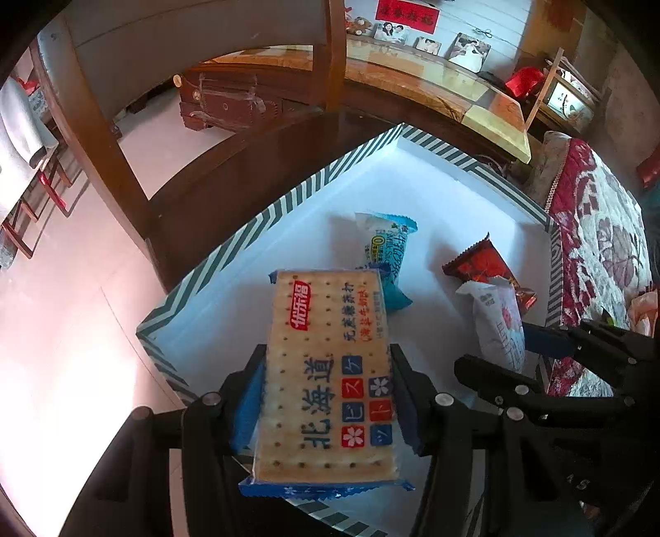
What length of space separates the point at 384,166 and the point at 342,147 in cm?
6.4

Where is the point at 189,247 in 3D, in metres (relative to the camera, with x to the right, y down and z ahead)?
(-0.114, -0.032, 0.188)

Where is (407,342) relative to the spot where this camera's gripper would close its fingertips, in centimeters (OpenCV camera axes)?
(5.3, 0.2, 2.6)

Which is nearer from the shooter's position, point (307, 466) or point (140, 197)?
point (307, 466)

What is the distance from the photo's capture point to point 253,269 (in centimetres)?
17.0

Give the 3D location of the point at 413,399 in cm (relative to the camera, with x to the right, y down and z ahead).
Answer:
(3.0, 3.9, 7.7)

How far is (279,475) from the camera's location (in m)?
0.074

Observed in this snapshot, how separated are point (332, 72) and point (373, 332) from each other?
1.155ft

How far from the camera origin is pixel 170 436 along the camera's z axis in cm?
6.1

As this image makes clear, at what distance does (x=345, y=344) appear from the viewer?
0.353 ft

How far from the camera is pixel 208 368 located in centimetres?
13.7

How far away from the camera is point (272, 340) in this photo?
0.108 m

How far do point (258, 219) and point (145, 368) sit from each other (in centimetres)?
62.3

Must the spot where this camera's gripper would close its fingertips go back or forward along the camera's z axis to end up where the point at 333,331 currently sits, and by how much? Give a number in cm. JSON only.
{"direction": "back", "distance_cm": 1.9}

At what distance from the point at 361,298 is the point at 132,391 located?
0.700 m

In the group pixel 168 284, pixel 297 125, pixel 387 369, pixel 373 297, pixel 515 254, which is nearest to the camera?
pixel 387 369

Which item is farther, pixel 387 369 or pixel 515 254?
pixel 515 254

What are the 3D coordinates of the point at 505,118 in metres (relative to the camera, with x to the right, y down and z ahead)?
(0.466, -0.435, 0.427)

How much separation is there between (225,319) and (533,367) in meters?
0.224

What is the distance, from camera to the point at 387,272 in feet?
0.501

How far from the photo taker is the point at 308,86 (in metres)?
0.532

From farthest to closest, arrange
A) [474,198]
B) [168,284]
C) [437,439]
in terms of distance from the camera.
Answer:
1. [474,198]
2. [168,284]
3. [437,439]

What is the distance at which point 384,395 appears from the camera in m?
0.094

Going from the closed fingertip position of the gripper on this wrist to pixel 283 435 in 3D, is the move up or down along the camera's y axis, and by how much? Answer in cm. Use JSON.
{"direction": "down", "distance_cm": 2.3}

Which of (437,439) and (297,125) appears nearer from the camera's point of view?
(437,439)

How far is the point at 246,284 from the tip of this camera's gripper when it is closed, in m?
0.073

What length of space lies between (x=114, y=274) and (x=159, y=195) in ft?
2.235
